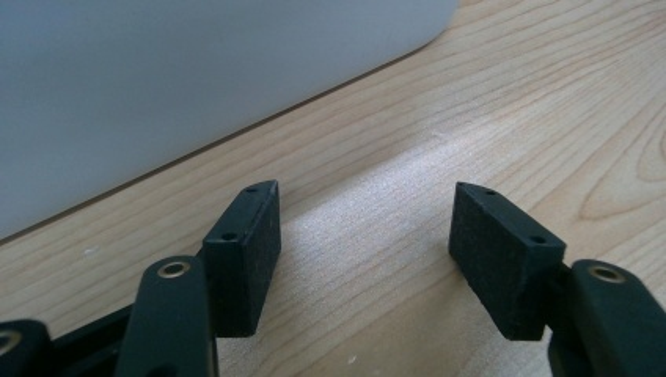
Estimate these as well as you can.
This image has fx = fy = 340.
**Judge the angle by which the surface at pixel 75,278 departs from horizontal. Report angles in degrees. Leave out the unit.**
0

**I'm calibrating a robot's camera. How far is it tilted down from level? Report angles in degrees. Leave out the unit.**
59

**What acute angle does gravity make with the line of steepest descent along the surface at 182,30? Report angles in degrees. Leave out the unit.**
5

